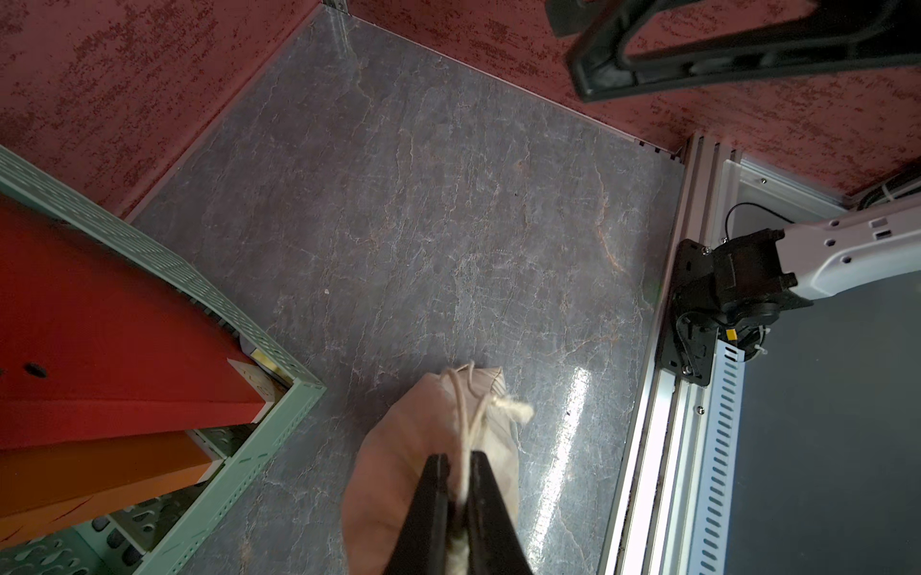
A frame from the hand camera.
State the lateral offset of the green slotted crate at (158, 549) with respect to the gripper tips. Measure in centimeters. Digits only. Count left as positive. 23.9
Would the gripper still be short of the green slotted crate at (158, 549) after advancing 20 centimetres in the direction it points? No
Vertical offset of the green slotted crate at (158, 549) w.r.t. gripper axis, tool frame. Measure in centimeters. Digits only. Positive means down. 20.6
